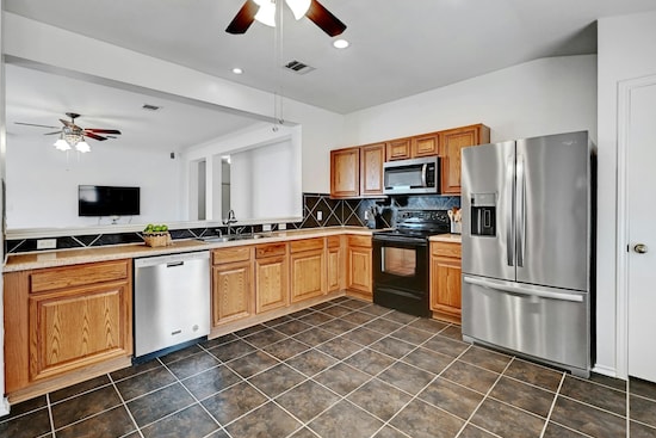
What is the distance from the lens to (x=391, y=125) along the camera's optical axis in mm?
4374

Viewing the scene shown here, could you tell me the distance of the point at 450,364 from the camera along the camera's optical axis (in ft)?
8.11

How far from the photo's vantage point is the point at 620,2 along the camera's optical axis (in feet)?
6.71

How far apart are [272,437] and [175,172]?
23.1ft

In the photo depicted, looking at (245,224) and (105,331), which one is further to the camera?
(245,224)

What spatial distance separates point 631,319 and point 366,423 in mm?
1976

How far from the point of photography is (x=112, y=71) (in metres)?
2.72

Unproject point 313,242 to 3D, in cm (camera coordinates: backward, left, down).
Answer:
(-384, 17, 28)

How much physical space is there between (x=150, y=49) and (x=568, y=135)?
135 inches

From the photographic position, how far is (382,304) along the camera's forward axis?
3811 millimetres

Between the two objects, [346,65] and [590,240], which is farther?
[346,65]

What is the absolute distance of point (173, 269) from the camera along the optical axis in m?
2.67

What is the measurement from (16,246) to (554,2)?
4.28m

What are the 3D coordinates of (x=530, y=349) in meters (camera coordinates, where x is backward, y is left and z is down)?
(-2.49, -1.56, 0.99)

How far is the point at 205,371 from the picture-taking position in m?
2.42

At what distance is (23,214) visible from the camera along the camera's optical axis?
232 inches

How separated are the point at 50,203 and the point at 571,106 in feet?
26.8

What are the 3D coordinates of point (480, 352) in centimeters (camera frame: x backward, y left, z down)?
(-268, -126, 110)

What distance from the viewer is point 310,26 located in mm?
2462

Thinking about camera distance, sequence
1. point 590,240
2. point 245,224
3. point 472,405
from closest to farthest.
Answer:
point 472,405 < point 590,240 < point 245,224

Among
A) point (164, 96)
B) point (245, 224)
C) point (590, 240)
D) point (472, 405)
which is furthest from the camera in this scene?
point (245, 224)

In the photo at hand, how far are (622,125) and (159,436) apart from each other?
3.46 meters

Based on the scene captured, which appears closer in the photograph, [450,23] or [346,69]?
[450,23]
